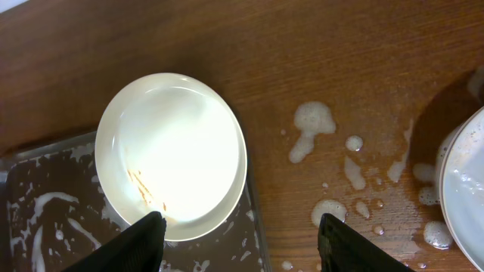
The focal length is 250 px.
How far across, left or right, is the side plate near (x=465, y=189) from the jaws? A rough figure will do.
Answer:
Right: 0.20 m
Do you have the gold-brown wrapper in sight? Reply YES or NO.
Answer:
NO
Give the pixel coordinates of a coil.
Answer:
No coil in this image
